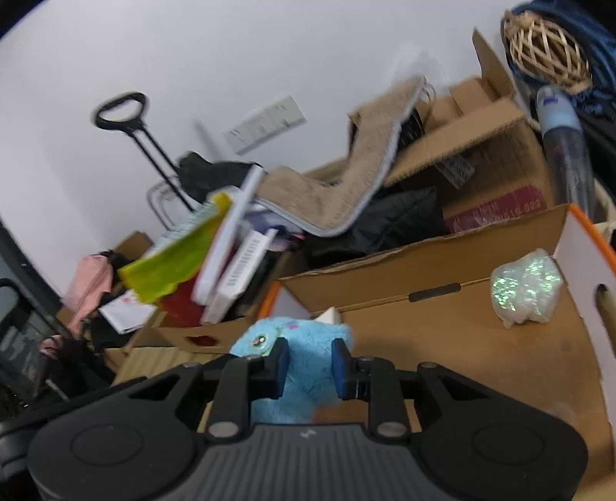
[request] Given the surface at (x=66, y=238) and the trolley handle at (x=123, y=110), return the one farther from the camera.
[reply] surface at (x=66, y=238)
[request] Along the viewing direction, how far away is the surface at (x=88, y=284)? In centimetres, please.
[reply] 113.1
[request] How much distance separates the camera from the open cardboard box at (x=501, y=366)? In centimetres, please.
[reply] 18.7
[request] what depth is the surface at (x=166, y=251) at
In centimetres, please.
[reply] 34.8
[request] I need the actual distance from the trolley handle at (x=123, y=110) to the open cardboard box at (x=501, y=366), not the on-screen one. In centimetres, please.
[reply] 122.5
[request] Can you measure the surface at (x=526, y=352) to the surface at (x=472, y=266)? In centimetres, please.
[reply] 9.9
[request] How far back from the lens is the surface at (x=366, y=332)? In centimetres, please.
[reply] 28.8
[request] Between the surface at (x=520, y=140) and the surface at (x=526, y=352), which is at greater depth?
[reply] surface at (x=520, y=140)
